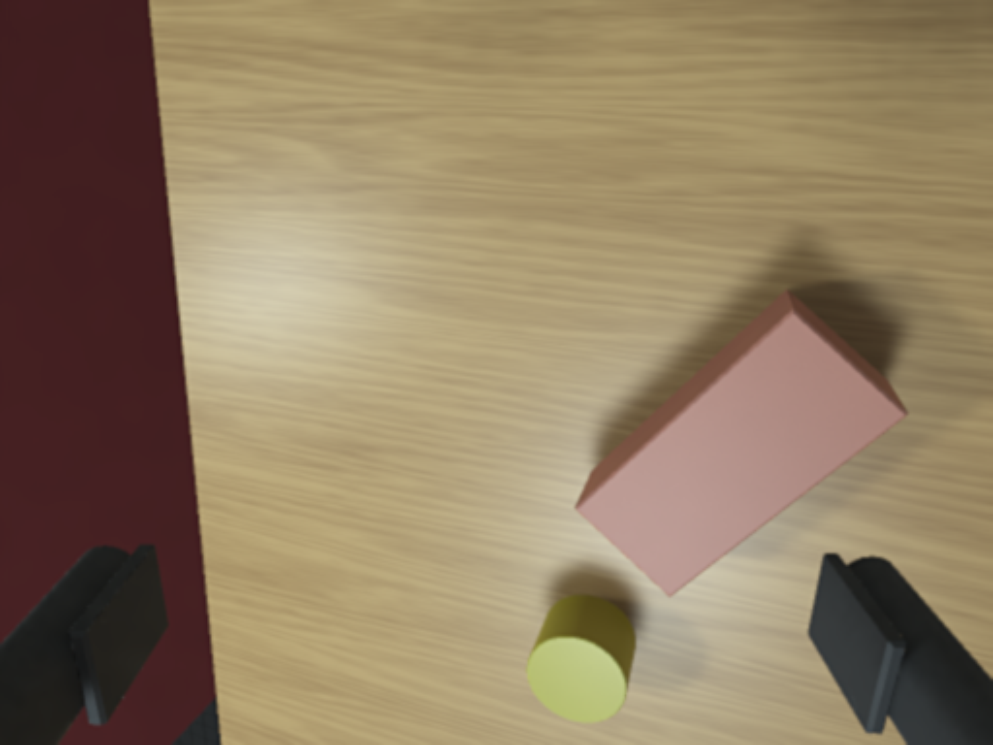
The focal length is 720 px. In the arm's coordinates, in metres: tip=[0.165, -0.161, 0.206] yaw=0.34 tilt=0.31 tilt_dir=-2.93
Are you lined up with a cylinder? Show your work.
Cylinder: at (582, 658)
Where the gripper would land: (627, 343)
Gap right in the picture ≈ -0.004 m
Gap up in the picture ≈ -0.099 m
Picture right, in the arm's axes = (cos(yaw), sin(yaw)) = (cos(0.34), sin(0.34)) = (0.943, 0.333)
Picture up, in the arm's axes = (-sin(yaw), cos(yaw)) = (-0.333, 0.943)
Move = gap right × picture right + gap up × picture up = -0.004 × (0.943, 0.333) + (-0.099) × (-0.333, 0.943) = (0.029, -0.095) m
Goal = tip + move = (0.165, -0.161) + (0.029, -0.095) = (0.194, -0.256) m
Length of the move = √(0.029² + (-0.095)²) = 0.099 m
Lined up (within 0.02 m)? 0.099 ≥ 0.02, so no
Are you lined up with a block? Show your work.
Block: at (737, 445)
Where the gripper would land: (627, 343)
Gap right in the picture ≈ 0.035 m
Gap up in the picture ≈ -0.018 m
Picture right, in the arm's axes = (cos(yaw), sin(yaw)) = (cos(0.34), sin(0.34)) = (0.943, 0.333)
Picture up, in the arm's axes = (-sin(yaw), cos(yaw)) = (-0.333, 0.943)
Move = gap right × picture right + gap up × picture up = 0.035 × (0.943, 0.333) + (-0.018) × (-0.333, 0.943) = (0.039, -0.005) m
Goal = tip + move = (0.165, -0.161) + (0.039, -0.005) = (0.204, -0.166) m
Length of the move = √(0.039² + (-0.005)²) = 0.039 m
Lined up (within 0.02 m)? 0.039 ≥ 0.02, so no
